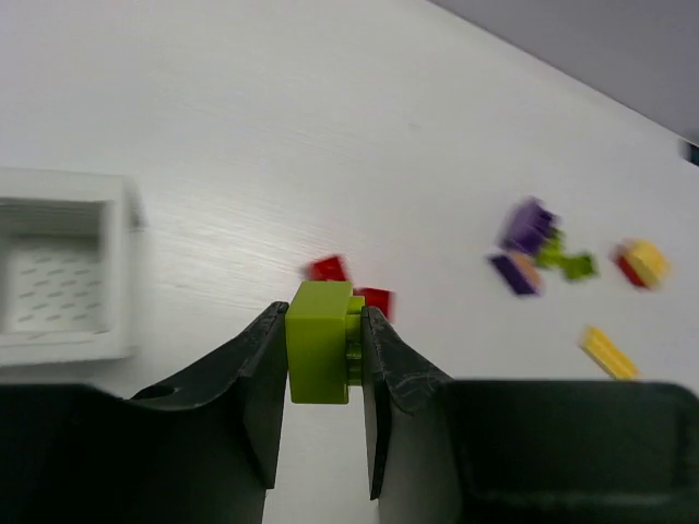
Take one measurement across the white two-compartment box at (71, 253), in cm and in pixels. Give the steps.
Actual size ≈ 10.6 cm
Endpoints: (71, 173), (71, 360)
Size in the image = 360 − 173 = 187 px
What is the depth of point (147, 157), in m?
0.38
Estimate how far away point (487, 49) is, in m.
0.54
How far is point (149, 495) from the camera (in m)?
0.05
